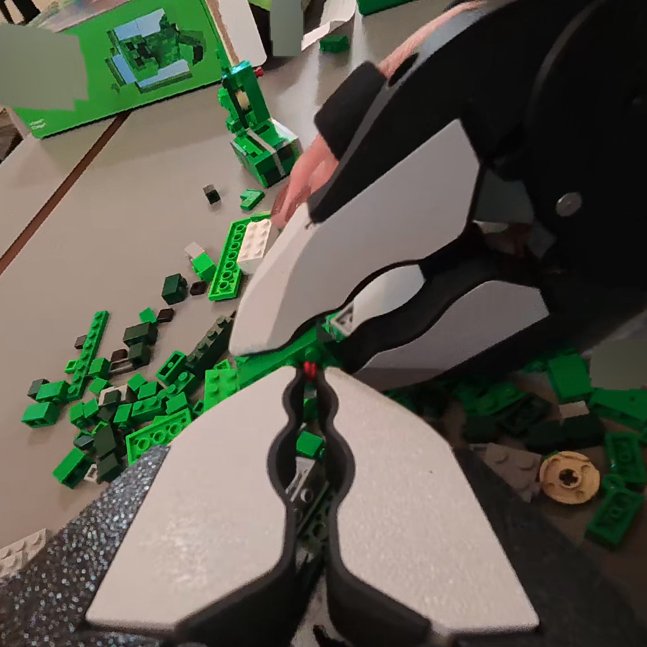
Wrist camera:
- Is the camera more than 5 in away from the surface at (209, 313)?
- Yes.
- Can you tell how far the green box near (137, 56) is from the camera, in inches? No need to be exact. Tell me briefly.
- 18 in from the camera.
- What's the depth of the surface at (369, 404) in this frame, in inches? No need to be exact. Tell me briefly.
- Around 4 in.
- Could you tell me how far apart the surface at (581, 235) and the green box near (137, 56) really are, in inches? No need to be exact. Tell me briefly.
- Estimated: 18 in.
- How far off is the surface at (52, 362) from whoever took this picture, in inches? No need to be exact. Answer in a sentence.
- It's about 11 in away.
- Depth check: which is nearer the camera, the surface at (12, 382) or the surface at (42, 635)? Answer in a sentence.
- It's the surface at (42, 635).
